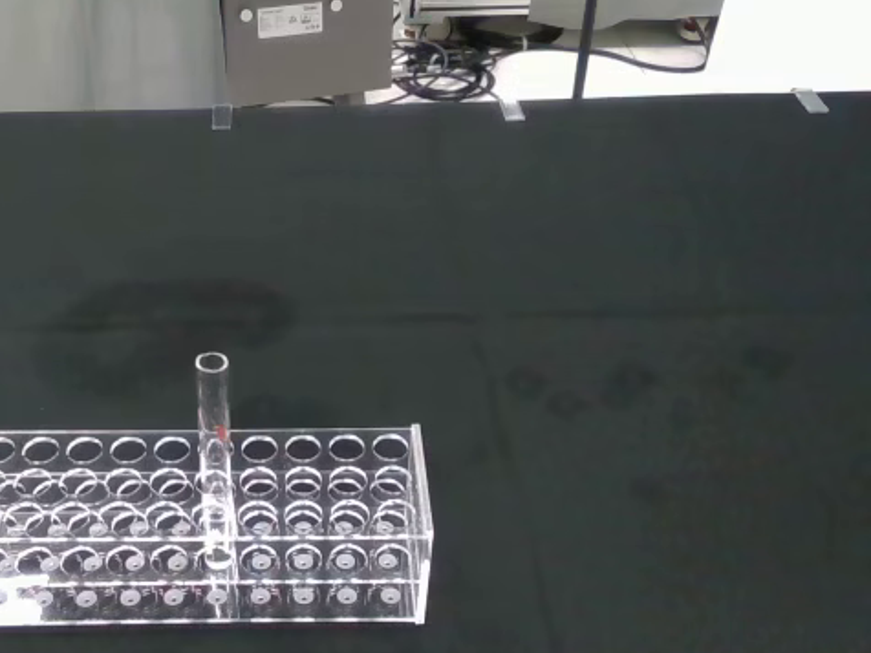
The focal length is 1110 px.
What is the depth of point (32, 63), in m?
1.806
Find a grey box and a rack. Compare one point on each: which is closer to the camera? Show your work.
Grey box: at (304, 10), depth ≈ 191.2 cm
Rack: at (185, 533), depth ≈ 59.8 cm
Compare the depths: 59.8 < 191.2
Closer to the camera: rack
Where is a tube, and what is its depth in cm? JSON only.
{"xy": [215, 458], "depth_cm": 57.0}
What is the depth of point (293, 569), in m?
0.597
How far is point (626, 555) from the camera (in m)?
0.644
